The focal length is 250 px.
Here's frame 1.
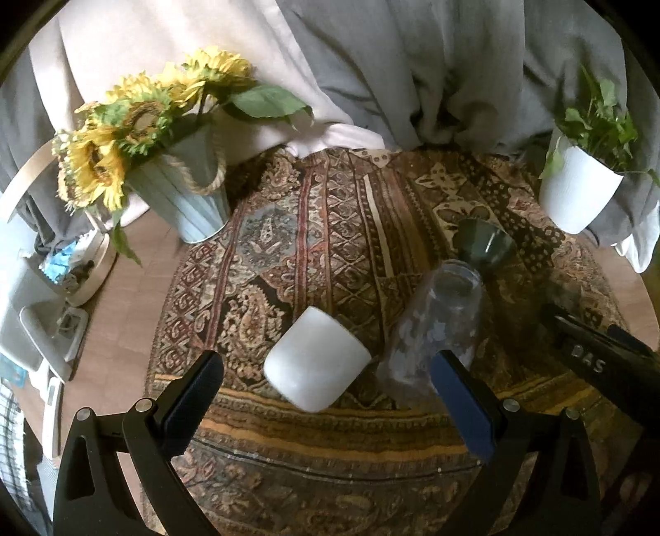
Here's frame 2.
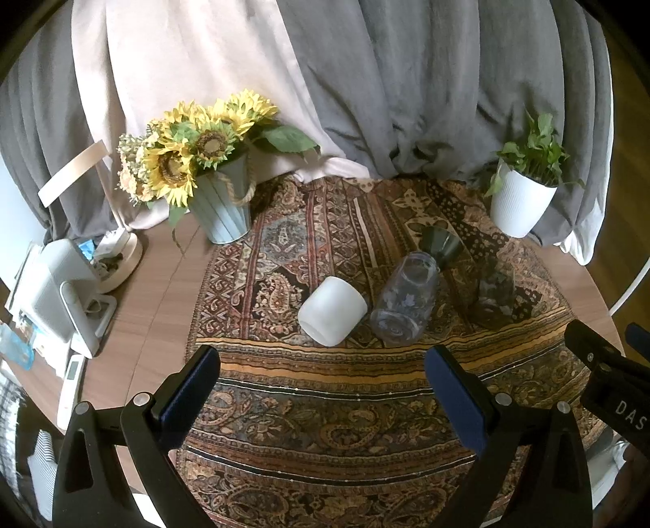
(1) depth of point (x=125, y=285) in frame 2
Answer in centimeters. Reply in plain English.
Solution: Its depth is about 42.1 cm.
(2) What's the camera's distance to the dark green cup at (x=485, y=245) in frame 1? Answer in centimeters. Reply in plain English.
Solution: Maybe 22.3 cm.
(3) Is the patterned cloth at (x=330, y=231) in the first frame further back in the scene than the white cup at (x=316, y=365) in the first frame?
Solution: yes
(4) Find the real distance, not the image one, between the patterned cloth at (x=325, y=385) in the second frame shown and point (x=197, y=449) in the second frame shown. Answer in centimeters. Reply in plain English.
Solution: ~18.5 cm
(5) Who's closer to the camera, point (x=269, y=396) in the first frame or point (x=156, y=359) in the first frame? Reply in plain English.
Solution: point (x=269, y=396) in the first frame
